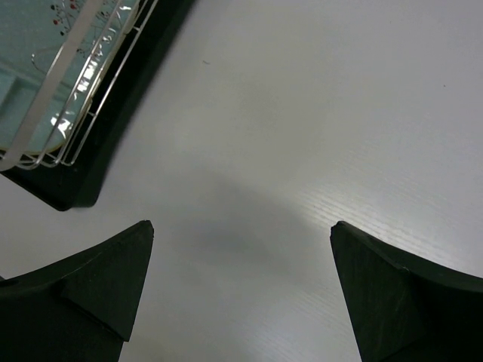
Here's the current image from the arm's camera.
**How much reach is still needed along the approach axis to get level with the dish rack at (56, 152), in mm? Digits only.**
158

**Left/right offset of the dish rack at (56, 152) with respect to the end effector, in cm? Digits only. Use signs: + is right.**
-20.4

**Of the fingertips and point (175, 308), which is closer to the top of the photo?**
the fingertips

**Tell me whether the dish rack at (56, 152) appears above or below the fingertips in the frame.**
above

